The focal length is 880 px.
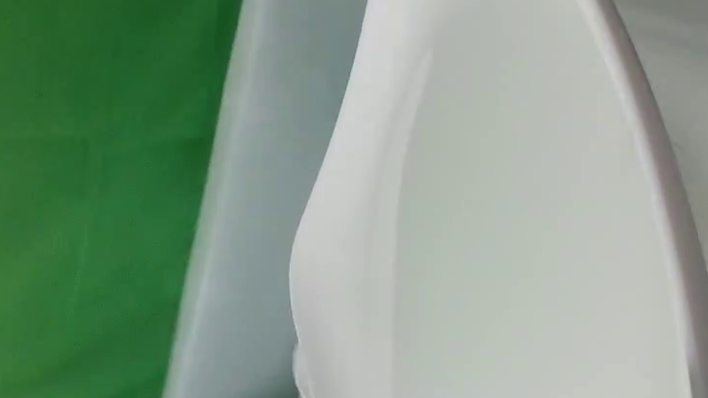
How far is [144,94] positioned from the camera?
0.559 m

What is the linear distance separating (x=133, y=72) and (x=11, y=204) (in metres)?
0.110

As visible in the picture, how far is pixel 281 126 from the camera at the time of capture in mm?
553

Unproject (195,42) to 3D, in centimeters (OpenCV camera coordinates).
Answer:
(-9.9, -9.8, 56.5)

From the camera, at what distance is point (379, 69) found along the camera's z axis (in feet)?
0.865

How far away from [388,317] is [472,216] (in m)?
0.044

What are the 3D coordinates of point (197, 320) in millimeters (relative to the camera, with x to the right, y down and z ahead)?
(-104, 81, 585)

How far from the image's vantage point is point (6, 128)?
527 millimetres

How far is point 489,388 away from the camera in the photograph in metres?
0.233

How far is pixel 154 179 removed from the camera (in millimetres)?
581

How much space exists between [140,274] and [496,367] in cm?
41.3

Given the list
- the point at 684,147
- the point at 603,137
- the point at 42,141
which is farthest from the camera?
the point at 42,141

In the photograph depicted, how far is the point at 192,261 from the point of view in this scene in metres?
0.596

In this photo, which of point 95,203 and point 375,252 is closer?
point 375,252

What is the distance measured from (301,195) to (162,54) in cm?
12.3

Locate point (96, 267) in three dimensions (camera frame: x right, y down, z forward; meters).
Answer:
(-0.170, 0.046, 0.586)

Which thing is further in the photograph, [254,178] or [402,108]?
[254,178]

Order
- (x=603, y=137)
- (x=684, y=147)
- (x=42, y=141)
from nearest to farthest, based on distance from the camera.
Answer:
(x=603, y=137), (x=684, y=147), (x=42, y=141)

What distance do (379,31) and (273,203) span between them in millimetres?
320

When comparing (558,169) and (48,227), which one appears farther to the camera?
(48,227)

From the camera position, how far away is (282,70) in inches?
21.23

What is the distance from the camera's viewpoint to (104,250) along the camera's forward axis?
58.4cm
